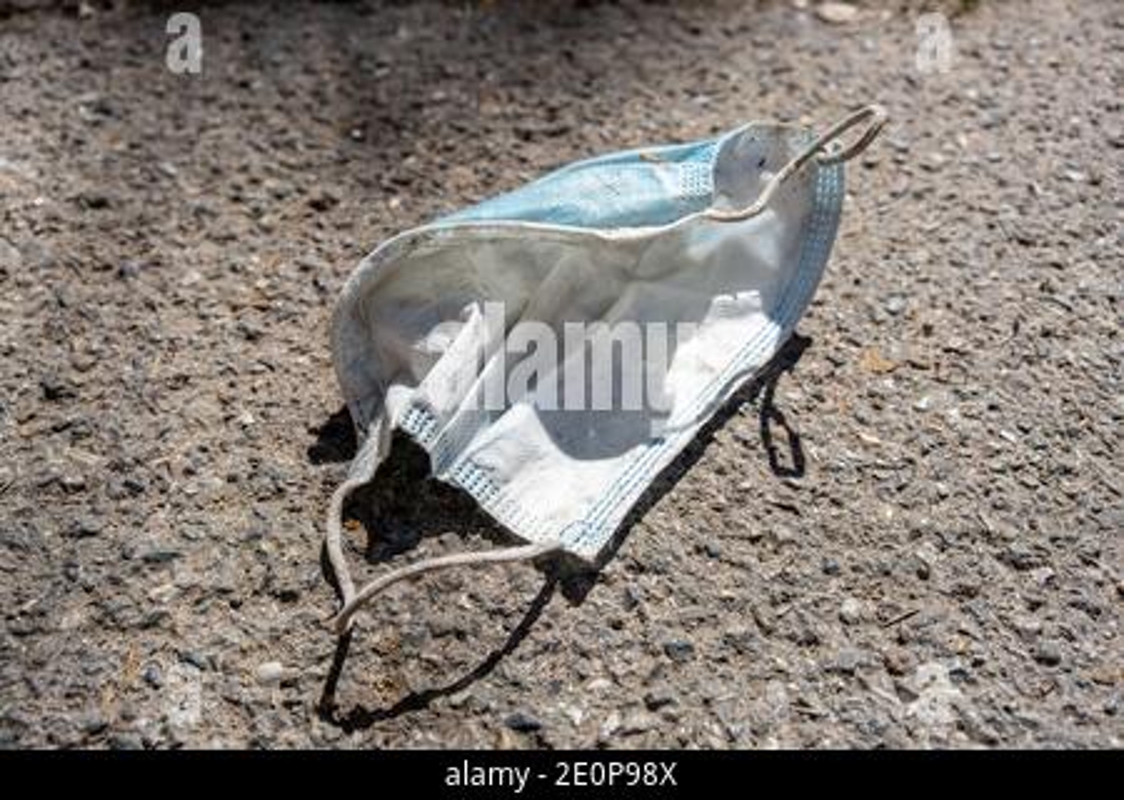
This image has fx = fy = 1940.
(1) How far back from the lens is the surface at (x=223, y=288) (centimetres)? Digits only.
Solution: 75.4
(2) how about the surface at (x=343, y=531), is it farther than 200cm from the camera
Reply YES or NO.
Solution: NO
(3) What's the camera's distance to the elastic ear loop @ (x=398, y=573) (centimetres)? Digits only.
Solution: 62.5
